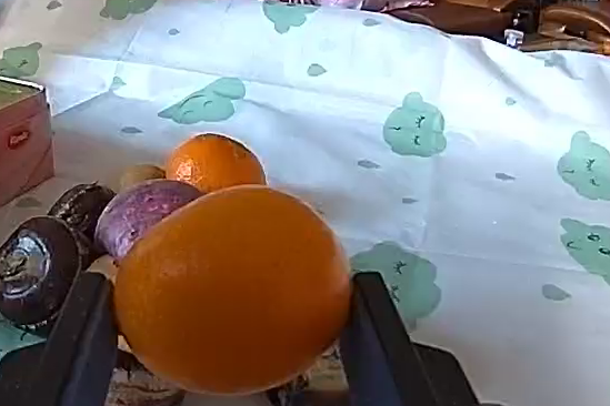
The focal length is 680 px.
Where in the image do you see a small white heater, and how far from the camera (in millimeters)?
This photo doesn't show any small white heater.
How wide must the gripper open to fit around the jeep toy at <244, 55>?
I can't find the jeep toy in this picture.
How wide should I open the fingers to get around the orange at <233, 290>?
38 mm.
